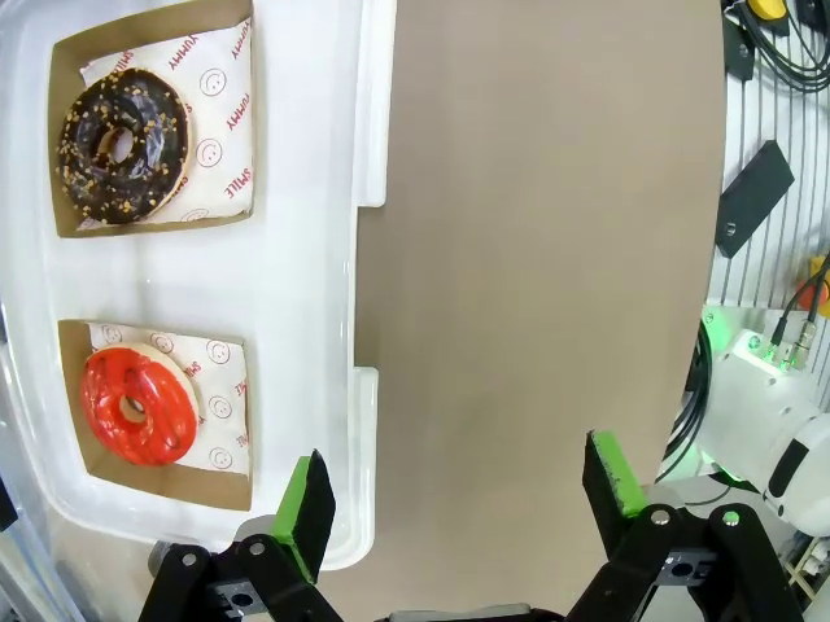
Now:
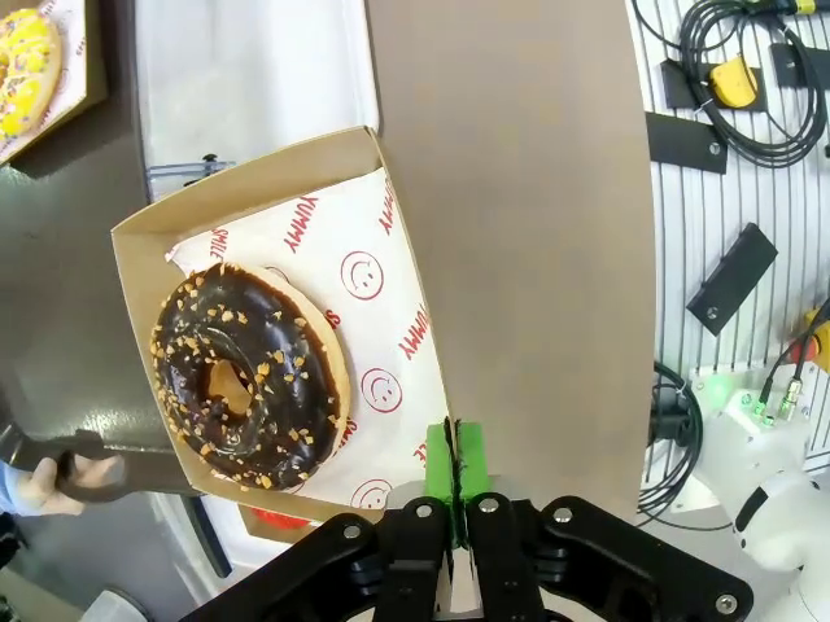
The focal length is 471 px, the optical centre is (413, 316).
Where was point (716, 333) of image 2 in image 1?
[730, 255]
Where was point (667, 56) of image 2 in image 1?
out of view
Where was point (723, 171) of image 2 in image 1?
[748, 77]
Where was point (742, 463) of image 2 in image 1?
[767, 408]
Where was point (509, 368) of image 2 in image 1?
[536, 209]
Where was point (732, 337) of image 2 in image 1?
[742, 268]
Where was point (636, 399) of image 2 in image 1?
[688, 290]
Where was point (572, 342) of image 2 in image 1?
[625, 187]
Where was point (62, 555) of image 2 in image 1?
out of view
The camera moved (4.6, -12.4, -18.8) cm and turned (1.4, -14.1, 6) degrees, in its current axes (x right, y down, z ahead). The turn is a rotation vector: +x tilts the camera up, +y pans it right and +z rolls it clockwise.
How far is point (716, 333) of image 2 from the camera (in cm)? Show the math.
Match in image 1: (730, 255)
Lens distortion: too large to triangulate
Depth ~ 53.3 cm
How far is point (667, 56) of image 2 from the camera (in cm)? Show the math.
Match in image 1: out of view, so can't triangulate
Depth ~ 45.8 cm
